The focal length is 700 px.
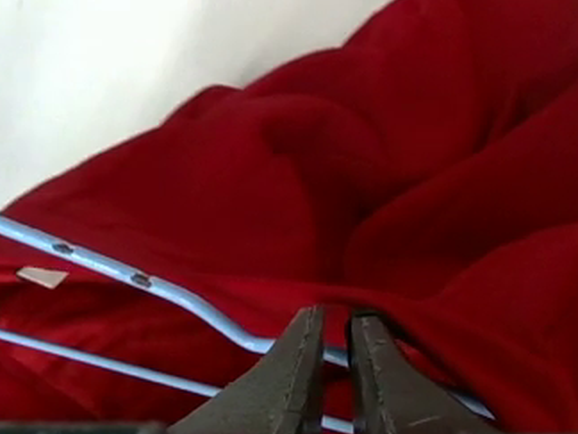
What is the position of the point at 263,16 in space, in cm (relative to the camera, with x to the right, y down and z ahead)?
(-1.7, -13.5, 48.0)

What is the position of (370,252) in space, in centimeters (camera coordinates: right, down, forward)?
(4.4, 2.0, 37.6)

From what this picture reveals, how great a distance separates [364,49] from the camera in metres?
0.40

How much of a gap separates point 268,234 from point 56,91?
11.91 inches

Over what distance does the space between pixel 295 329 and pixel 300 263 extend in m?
0.24

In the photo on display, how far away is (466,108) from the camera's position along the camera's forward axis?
374 millimetres

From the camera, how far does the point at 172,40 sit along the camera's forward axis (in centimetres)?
52.3

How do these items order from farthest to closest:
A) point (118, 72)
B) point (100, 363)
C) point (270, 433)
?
1. point (118, 72)
2. point (100, 363)
3. point (270, 433)

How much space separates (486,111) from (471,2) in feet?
0.20

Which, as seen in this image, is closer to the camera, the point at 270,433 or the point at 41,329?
the point at 270,433

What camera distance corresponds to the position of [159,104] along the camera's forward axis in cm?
52.2

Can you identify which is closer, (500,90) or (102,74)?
(500,90)

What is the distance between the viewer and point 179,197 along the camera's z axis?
367 millimetres

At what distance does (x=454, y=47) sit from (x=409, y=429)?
1.080 feet

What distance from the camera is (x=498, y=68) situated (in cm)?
37.4

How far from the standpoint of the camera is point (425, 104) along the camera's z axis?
0.38 meters

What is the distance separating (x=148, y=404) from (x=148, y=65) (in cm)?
28.0

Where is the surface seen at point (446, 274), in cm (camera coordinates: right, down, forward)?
(8.3, 3.0, 36.0)

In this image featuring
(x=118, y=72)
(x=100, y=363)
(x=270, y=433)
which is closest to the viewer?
(x=270, y=433)

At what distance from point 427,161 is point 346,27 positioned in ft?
0.38

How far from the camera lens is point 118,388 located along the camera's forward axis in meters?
0.34

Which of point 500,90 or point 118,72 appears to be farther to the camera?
point 118,72

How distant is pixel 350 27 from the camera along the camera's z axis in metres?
0.44
